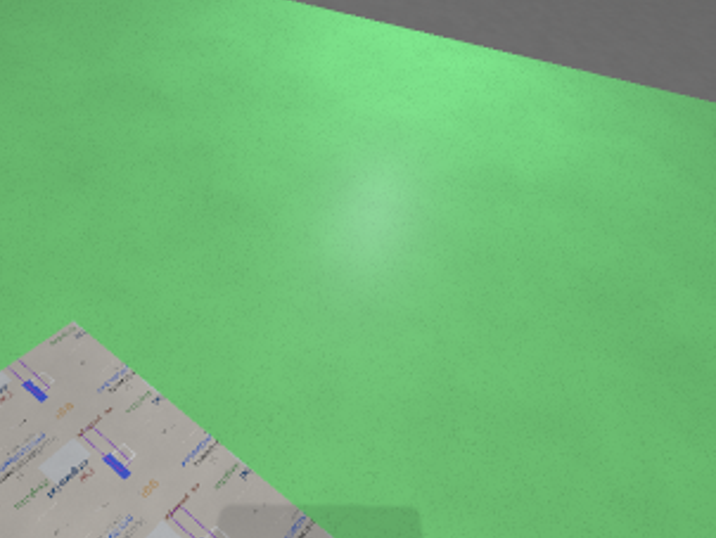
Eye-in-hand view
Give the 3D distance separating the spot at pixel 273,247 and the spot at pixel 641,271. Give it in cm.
24.7 centimeters
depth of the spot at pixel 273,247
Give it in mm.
334 millimeters
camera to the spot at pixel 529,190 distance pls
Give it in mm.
424 millimeters
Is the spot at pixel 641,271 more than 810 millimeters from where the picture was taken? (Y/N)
N
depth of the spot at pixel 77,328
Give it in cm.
27.2 centimeters
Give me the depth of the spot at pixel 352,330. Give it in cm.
30.5 centimeters
